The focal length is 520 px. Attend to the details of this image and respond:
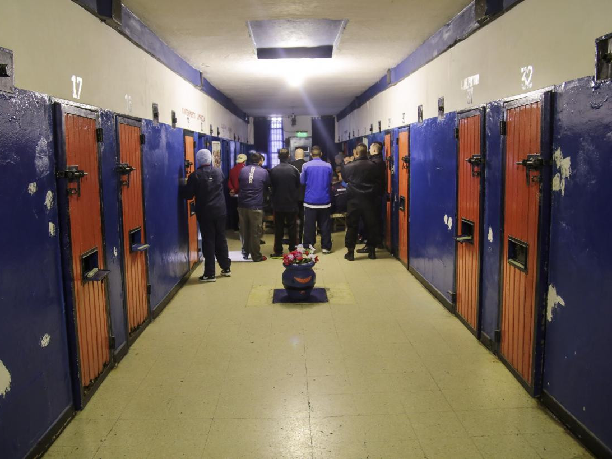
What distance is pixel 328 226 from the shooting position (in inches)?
321

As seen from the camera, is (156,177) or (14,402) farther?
(156,177)

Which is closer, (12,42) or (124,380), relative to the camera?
(12,42)

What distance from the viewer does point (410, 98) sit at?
260 inches

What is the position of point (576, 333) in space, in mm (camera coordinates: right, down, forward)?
(1453, 559, 2800)

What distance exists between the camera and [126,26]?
4.33 metres

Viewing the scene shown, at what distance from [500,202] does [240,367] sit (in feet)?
7.45

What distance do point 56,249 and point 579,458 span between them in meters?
3.03

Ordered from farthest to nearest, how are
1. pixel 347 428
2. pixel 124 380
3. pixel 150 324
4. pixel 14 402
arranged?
1. pixel 150 324
2. pixel 124 380
3. pixel 347 428
4. pixel 14 402

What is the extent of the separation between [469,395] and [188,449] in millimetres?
1808

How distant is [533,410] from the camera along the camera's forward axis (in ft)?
10.5

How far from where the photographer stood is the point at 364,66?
7436 millimetres

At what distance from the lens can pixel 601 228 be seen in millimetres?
2528

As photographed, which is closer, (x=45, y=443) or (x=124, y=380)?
(x=45, y=443)

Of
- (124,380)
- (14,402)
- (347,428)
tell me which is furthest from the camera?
(124,380)

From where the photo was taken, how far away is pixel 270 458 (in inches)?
108

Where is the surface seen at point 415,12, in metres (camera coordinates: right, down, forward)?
(0.97, -1.93, 4.64)

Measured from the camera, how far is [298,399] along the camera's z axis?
338 centimetres

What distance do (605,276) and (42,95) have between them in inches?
119

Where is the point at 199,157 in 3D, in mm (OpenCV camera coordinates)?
(-1256, -855, 6160)

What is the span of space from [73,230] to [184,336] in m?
1.78

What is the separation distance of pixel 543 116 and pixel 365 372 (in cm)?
209

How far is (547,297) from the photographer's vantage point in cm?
314
